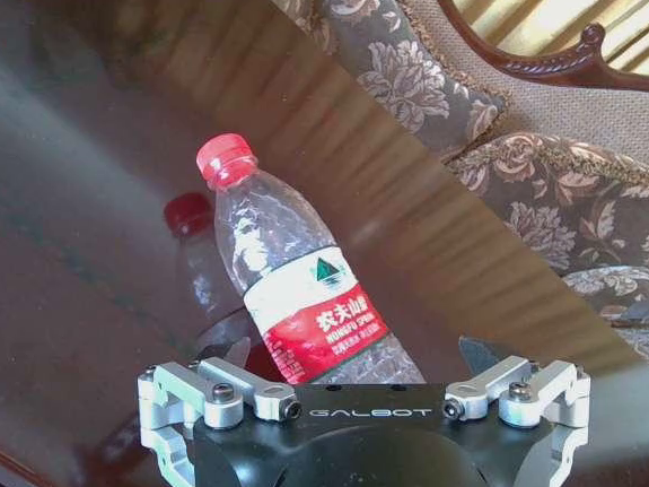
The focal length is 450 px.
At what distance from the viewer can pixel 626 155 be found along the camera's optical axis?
4.669 ft

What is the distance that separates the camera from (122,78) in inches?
11.85

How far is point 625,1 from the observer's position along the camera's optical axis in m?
1.70

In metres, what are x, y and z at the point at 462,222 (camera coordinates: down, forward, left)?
(-0.023, 0.472, -0.148)

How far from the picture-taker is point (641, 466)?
42.9 cm

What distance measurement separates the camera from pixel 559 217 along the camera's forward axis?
1400mm

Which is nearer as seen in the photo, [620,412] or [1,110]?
[1,110]

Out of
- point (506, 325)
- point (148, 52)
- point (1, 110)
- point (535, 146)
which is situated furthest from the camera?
point (535, 146)

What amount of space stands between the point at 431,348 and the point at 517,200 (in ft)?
3.92

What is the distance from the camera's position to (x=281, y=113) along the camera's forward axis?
38.6 cm

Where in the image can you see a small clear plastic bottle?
(309,306)

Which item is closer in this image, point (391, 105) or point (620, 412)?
point (620, 412)

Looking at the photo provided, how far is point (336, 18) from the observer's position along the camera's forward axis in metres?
1.27

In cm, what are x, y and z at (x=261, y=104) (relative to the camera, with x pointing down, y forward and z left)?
(-11.7, 37.6, 5.3)

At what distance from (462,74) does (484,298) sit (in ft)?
3.82

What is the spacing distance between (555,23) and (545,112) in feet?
1.98

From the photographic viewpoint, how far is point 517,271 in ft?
1.59

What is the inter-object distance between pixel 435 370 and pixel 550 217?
4.135 ft
